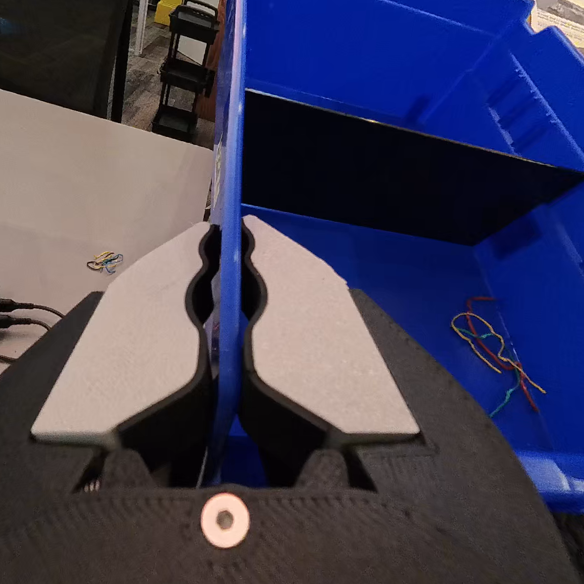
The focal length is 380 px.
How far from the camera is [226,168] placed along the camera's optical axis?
4.58 inches

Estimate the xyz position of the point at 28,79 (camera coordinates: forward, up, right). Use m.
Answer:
(0.815, 0.533, -0.655)

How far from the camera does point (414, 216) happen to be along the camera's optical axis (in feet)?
0.821

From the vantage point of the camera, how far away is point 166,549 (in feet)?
0.157

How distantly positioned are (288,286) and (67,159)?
0.617 meters

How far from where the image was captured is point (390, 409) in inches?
2.87

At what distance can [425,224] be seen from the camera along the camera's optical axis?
0.258 meters

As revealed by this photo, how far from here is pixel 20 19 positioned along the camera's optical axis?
2.523 feet

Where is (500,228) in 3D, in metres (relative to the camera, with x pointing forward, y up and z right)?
(0.267, 0.043, 0.129)

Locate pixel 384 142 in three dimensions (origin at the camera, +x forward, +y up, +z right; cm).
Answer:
(19.5, 7.6, 4.5)

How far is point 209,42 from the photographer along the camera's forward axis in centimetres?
187.8

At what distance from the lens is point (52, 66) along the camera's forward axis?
2.634ft

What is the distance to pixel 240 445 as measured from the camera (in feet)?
0.385

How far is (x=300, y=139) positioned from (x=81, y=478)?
0.171 m
